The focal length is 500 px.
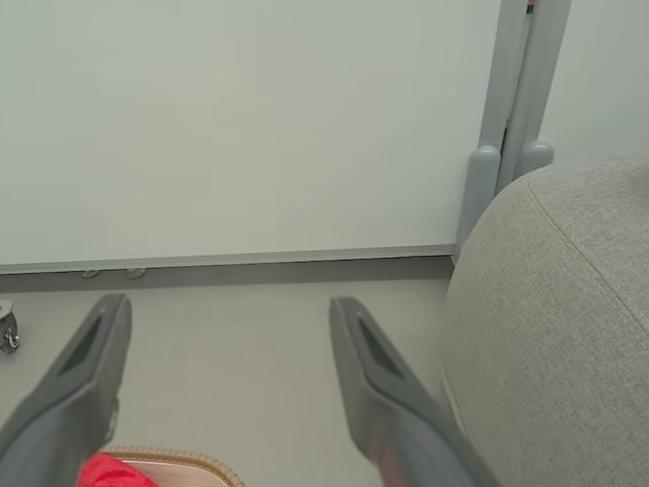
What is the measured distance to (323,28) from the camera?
689 mm

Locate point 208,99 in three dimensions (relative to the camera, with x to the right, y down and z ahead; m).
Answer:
(-0.166, -0.205, 0.721)

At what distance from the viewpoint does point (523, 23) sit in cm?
71.0

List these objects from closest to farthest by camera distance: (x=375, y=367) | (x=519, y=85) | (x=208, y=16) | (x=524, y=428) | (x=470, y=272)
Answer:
1. (x=375, y=367)
2. (x=524, y=428)
3. (x=470, y=272)
4. (x=208, y=16)
5. (x=519, y=85)

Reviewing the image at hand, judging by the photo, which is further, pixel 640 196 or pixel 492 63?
pixel 492 63

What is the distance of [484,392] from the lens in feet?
1.456

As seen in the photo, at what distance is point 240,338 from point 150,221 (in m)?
0.250

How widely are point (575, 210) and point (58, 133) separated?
680 millimetres

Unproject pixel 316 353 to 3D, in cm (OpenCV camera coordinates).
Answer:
(-1.1, 16.9, 77.2)

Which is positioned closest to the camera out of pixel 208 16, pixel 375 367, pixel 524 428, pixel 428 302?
pixel 375 367

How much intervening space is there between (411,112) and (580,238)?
1.314ft

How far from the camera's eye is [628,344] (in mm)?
320

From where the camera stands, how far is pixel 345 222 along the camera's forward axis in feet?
2.741

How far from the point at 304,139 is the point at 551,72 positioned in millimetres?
323

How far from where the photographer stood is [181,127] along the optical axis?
2.418ft

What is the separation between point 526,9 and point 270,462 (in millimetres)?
649

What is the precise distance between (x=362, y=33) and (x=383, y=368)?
672mm

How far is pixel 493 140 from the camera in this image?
0.786m

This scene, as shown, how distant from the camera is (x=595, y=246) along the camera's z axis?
38.6cm

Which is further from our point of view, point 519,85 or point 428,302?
point 428,302

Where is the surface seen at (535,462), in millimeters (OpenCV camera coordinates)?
(140, 147, 351)

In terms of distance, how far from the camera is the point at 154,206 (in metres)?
0.800

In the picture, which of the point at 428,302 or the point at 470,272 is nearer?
the point at 470,272
